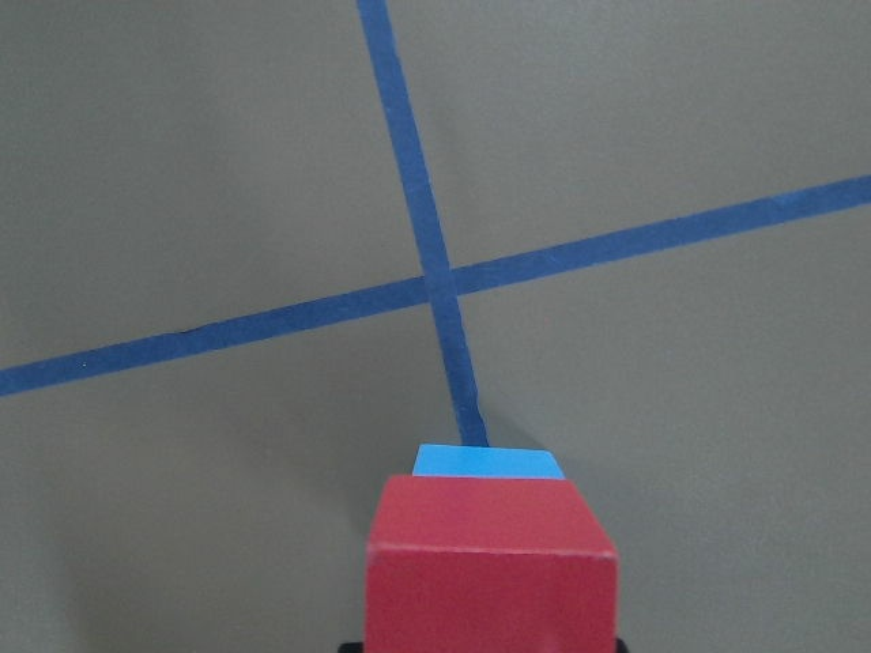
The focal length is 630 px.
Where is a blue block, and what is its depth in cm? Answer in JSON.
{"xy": [489, 464], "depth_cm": 21.2}
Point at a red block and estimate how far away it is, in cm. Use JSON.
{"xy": [489, 573], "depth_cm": 12.6}
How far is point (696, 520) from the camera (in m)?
0.232
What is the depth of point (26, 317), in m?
0.239
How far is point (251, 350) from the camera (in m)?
0.235
